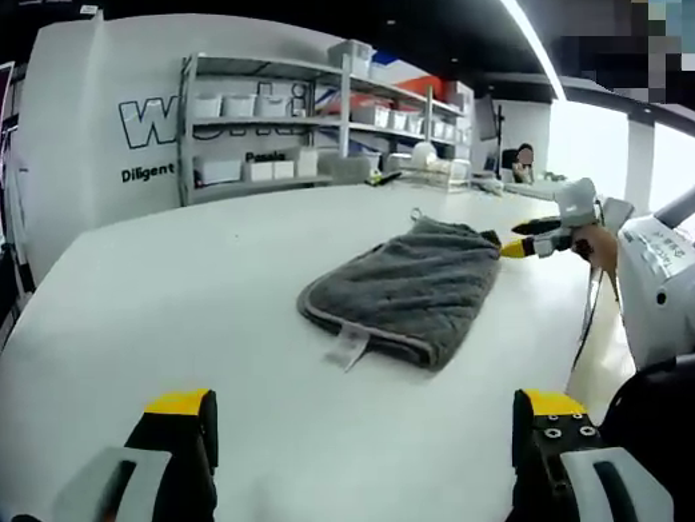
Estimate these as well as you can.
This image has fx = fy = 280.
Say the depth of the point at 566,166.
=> 169.4 in, roughly.
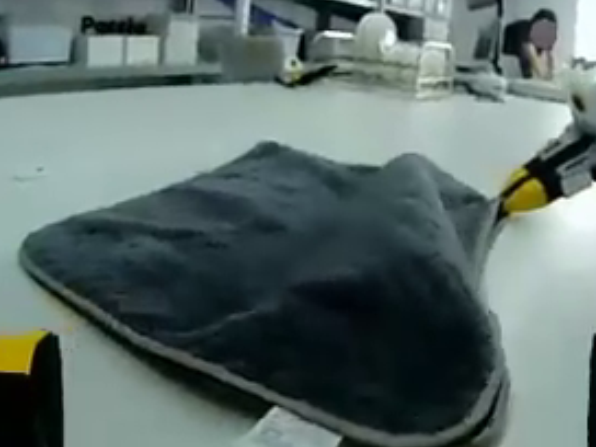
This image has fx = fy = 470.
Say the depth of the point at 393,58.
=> 53.2 in, roughly.
